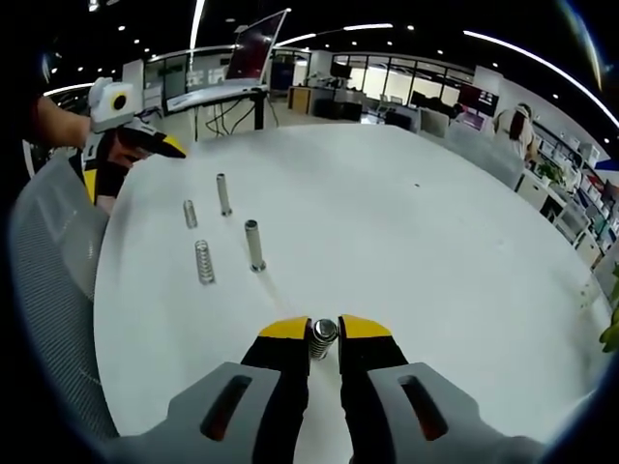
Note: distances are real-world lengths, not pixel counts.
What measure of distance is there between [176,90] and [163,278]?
5.961 meters

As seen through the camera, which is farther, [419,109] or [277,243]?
[419,109]

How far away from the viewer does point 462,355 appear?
0.441ft

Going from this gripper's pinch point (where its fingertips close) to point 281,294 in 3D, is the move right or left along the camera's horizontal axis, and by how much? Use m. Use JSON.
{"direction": "left", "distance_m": 0.037}

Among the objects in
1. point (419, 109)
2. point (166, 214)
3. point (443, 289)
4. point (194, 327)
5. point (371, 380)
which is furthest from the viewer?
point (419, 109)

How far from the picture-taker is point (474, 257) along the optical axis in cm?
24.4

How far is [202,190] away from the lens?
0.303 m

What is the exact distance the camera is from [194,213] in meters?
0.248

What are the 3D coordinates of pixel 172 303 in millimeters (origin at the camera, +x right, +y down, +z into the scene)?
(-140, 73, 152)

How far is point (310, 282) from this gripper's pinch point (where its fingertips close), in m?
0.072

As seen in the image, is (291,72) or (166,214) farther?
(291,72)

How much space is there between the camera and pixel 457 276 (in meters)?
0.214

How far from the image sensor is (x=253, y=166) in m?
0.383

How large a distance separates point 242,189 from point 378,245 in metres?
0.225

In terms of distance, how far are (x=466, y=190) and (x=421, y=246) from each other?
34.8 cm

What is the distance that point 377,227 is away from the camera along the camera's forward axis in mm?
274

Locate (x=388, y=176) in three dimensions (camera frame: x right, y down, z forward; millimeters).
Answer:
(153, -112, 417)

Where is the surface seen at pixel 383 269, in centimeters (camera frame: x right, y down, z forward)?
(7.3, 4.6, 21.8)

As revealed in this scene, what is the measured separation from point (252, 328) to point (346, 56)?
22.668 feet

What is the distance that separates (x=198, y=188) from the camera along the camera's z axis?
307 millimetres

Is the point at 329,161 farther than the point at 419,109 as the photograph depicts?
No

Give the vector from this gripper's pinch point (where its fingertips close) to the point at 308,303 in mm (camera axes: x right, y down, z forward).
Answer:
(-13, 7, 53)

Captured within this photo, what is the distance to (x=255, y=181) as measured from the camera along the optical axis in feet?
1.112

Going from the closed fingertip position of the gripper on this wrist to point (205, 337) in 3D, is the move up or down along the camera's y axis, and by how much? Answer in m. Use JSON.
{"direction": "down", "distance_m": 0.031}

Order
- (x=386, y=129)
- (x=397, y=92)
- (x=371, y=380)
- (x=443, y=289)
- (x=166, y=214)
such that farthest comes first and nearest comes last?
1. (x=397, y=92)
2. (x=386, y=129)
3. (x=166, y=214)
4. (x=443, y=289)
5. (x=371, y=380)

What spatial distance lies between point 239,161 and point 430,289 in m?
0.412

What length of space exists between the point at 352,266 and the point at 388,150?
490 mm
